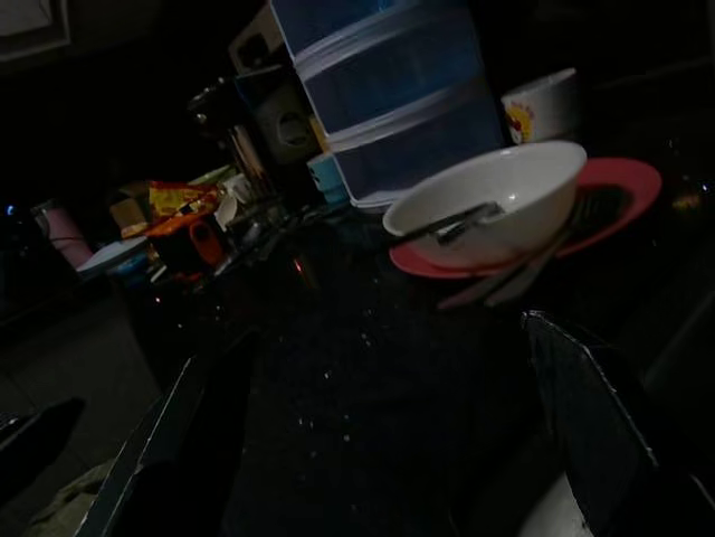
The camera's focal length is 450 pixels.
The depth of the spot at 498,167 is 17.1 inches.
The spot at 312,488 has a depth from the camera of 8.2 inches.
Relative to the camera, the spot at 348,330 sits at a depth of 13.3 inches.
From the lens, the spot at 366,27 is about 20.7 inches away.
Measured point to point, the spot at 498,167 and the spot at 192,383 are 16.0 inches apart.
